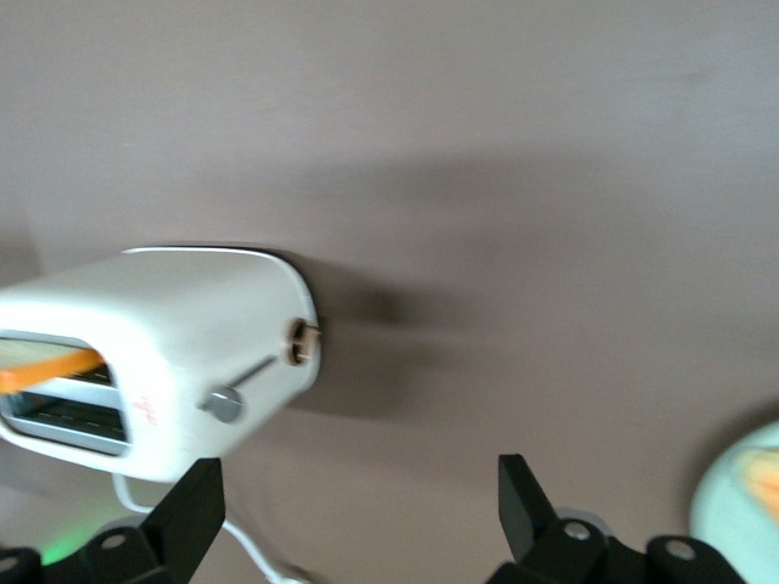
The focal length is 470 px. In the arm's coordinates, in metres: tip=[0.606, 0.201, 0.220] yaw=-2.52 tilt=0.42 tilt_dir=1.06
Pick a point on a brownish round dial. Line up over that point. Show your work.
Brownish round dial: at (302, 341)
Where the gripper would land: (493, 279)
Gap right in the picture ≈ -0.145 m
Gap up in the picture ≈ -0.052 m
Picture right, in the arm's axes = (cos(yaw), sin(yaw)) = (cos(-2.52), sin(-2.52)) = (-0.813, -0.582)
Picture up, in the arm's axes = (-sin(yaw), cos(yaw)) = (0.582, -0.813)
Move = gap right × picture right + gap up × picture up = -0.145 × (-0.813, -0.582) + (-0.052) × (0.582, -0.813) = (0.088, 0.127) m
Goal = tip + move = (0.606, 0.201) + (0.088, 0.127) = (0.694, 0.328) m
Distance to move = √(0.088² + 0.127²) = 0.155 m
Lined up before the move (within 0.02 m)? 0.155 ≥ 0.02, so no
